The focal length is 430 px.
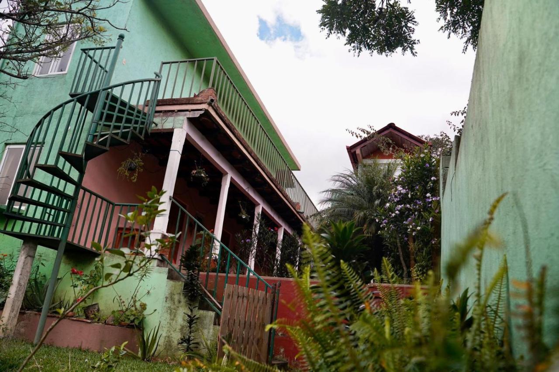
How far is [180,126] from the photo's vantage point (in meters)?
7.20

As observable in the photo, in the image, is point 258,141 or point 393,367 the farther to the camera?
point 258,141

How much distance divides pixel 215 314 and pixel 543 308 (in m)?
5.26

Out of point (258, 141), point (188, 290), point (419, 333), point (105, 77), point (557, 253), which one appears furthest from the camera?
point (258, 141)

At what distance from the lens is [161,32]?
32.7 ft

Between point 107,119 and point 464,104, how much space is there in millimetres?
6289

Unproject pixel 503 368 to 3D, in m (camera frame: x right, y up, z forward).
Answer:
(0.53, -0.43, 1.01)

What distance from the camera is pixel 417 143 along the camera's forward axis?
15656 millimetres

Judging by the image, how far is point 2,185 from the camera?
791 cm

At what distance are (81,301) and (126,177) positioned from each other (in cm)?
699

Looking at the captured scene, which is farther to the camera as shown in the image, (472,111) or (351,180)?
(351,180)

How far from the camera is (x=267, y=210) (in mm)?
11383

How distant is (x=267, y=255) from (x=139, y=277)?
4.48 m

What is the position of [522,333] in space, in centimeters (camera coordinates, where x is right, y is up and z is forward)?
(78, -48, 137)

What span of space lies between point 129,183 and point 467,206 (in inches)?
282

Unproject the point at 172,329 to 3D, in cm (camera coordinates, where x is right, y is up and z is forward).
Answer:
(-145, -195, 576)

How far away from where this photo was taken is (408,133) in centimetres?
1611

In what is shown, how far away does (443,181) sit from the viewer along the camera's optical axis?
6.35m

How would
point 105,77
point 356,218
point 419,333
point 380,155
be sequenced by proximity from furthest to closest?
point 380,155 > point 356,218 > point 105,77 > point 419,333

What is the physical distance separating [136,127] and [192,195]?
14.4ft

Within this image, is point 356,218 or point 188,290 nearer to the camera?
point 188,290

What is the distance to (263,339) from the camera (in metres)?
5.54

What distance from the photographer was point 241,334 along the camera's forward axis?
16.6 ft
